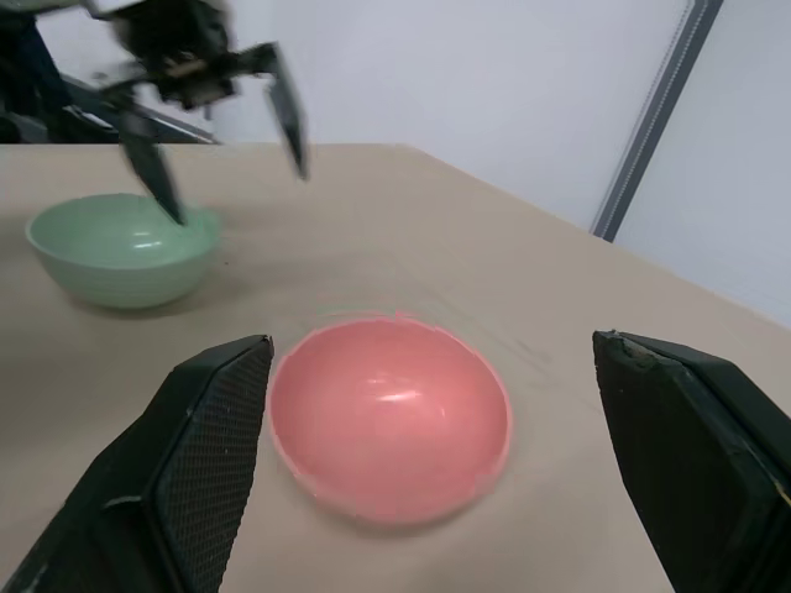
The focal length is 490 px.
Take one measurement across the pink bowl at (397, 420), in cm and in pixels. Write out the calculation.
Physical size ≈ 13.6 cm
Edges: (270, 420), (511, 420)
Apparent size = 511 - 270 = 241 px
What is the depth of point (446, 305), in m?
0.463
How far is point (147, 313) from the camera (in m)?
0.359
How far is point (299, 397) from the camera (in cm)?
28.9
